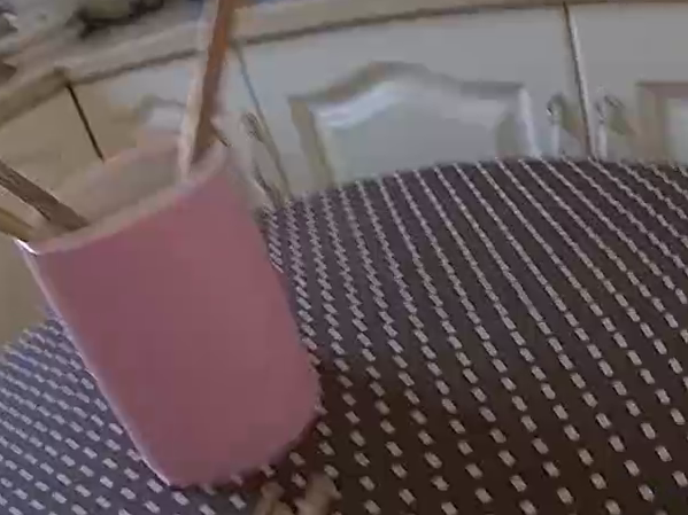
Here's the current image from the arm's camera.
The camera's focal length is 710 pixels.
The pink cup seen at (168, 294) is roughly 7 cm across.
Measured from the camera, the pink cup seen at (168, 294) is 22 cm away.
